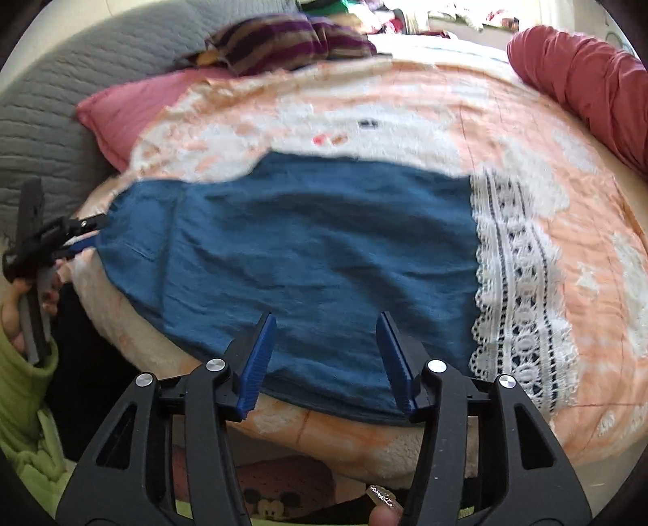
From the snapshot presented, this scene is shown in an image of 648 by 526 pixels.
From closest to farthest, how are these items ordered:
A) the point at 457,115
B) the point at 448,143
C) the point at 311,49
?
the point at 448,143, the point at 457,115, the point at 311,49

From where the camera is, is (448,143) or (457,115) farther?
(457,115)

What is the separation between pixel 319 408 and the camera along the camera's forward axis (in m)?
0.128

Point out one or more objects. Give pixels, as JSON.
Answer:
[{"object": "grey quilted headboard", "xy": [61, 105]}, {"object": "white lace hem", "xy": [519, 291]}]

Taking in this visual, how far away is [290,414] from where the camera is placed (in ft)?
0.435

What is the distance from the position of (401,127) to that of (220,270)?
303mm

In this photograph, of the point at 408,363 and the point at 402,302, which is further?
the point at 402,302

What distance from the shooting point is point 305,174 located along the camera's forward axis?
0.776 ft

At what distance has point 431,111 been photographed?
33.6 centimetres

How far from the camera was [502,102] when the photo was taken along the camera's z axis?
1.132ft

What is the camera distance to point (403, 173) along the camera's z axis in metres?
0.213

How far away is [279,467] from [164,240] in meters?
0.369

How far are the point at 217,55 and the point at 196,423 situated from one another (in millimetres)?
949

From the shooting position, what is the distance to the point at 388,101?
14.86 inches

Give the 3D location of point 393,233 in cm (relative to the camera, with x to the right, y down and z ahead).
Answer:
(5.1, -1.8, 17.9)

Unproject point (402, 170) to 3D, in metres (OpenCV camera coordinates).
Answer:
(0.074, -0.082, 0.216)

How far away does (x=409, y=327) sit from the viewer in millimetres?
138

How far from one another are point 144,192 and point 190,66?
0.741 m
